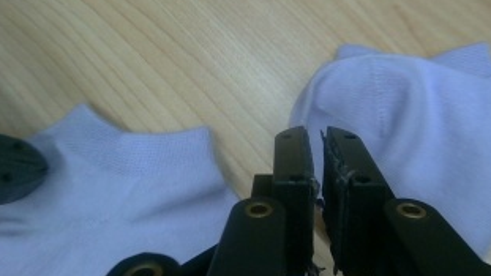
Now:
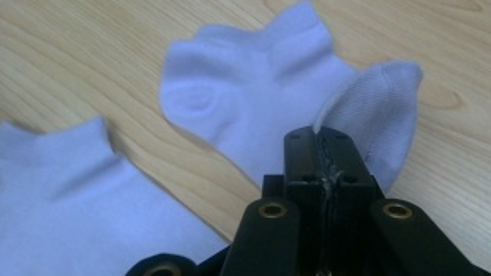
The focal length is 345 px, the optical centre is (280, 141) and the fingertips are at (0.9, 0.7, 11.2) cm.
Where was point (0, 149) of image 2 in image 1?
[74, 139]
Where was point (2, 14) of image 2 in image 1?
out of view
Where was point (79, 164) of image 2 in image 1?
[173, 184]
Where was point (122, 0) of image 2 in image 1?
out of view
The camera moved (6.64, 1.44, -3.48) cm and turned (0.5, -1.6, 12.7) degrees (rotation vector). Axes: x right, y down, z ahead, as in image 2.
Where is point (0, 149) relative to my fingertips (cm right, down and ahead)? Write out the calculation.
Match in image 1: (74, 139)
Lens distortion: small
Without the rotation = (74, 139) rotated by (-0.5, 1.6, -12.7) degrees = (92, 186)
Parallax in x = 92 − 0 = 92 px
Pixels from centre = 92 − 280 = -188 px
Depth = (focal length × move right − pixels from centre × move ahead) / parallax = (345 × 6.64 − (-188) × (-3.48)) / 92 = (2290.8 − 654.24) / 92 = 1636.56 / 92 = 17.8 cm
Right of the camera ≈ -14.6 cm
Down from the camera ≈ 0.4 cm
From the fingertips = (right, down, depth) − fingertips = (-14.6, 0.4, 17.8) − (0.9, 0.7, 11.2) = (-15.5, -0.3, 6.6) cm
Is that point where the fingertips would close? no
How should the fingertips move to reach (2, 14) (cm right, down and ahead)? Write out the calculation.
Match in image 1: out of view, so can't triangulate
Estimated depth ≈ 21.7 cm
Right of the camera ≈ -17.7 cm
Down from the camera ≈ -8.1 cm
From the fingertips = (right, down, depth) − fingertips = (-17.7, -8.1, 21.7) − (0.9, 0.7, 11.2) = (-18.6, -8.8, 10.5) cm
Is that point where the fingertips would close? no
